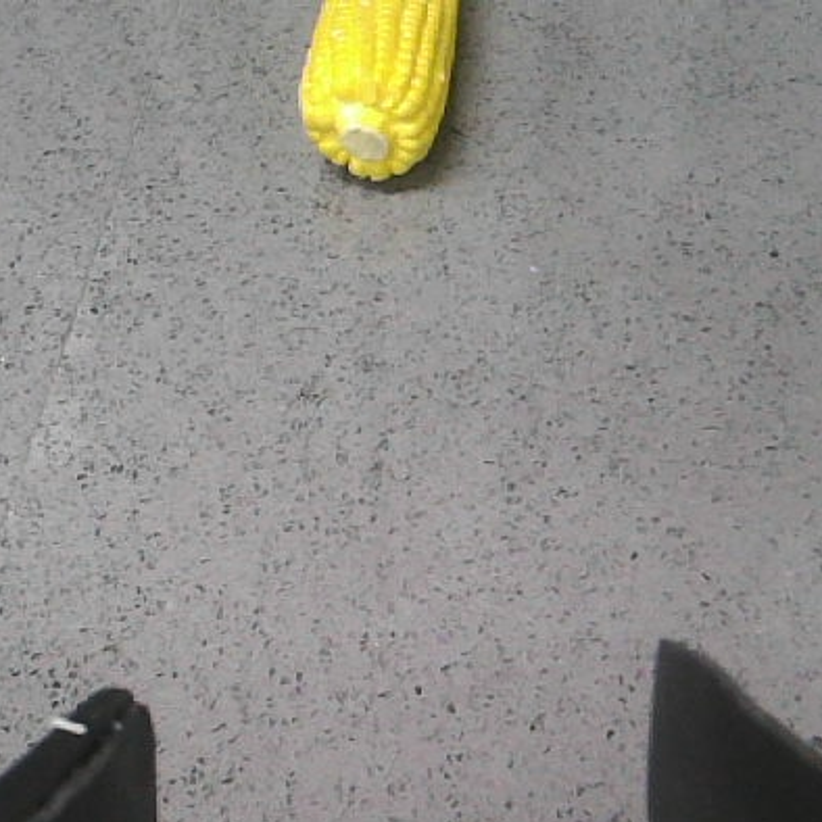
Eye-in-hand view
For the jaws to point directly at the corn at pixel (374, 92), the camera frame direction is up.
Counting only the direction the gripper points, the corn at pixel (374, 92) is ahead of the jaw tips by 275 mm.
